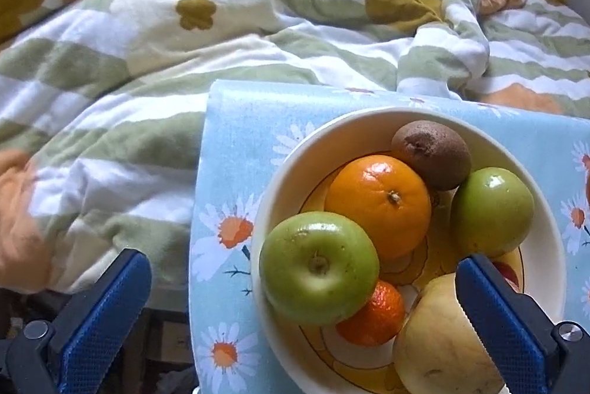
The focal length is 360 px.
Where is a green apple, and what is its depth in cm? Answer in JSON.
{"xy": [319, 263], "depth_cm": 13.8}
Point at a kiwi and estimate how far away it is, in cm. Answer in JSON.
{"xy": [433, 149], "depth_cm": 18.6}
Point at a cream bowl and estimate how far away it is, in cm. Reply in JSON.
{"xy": [348, 380], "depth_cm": 16.2}
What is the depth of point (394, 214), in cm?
17.1
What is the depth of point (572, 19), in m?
0.790
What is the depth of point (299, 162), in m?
0.200
